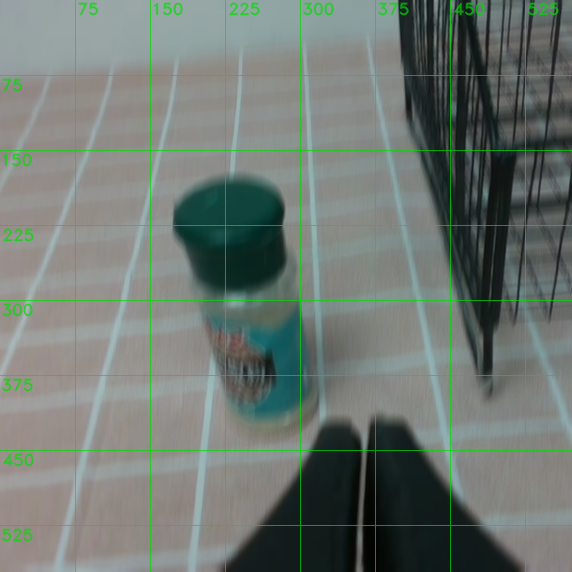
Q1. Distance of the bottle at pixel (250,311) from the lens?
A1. About 9.3 in.

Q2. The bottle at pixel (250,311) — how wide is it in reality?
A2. About 1.3 in.

